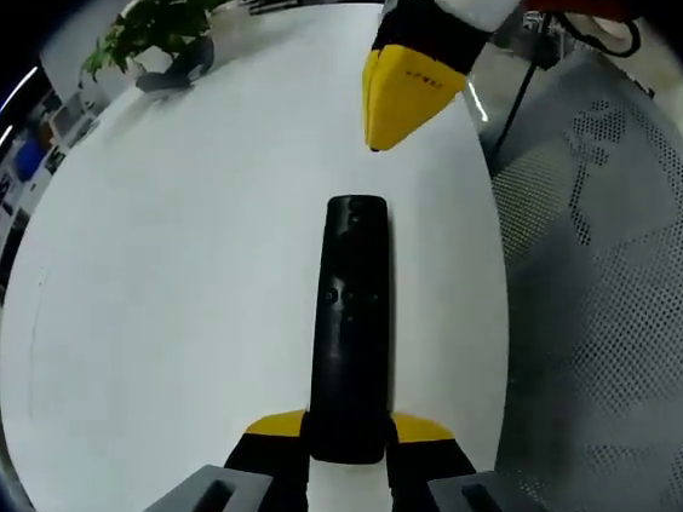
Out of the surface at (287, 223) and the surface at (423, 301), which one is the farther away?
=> The surface at (287, 223)
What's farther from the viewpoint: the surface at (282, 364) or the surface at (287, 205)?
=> The surface at (287, 205)
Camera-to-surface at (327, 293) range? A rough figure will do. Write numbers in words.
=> One hundred twenty-eight millimetres
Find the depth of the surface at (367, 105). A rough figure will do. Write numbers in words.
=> Ninety-one millimetres
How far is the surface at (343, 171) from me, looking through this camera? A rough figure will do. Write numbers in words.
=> One hundred ninety-two millimetres
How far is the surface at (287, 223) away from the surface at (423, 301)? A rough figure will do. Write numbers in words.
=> One hundred three millimetres
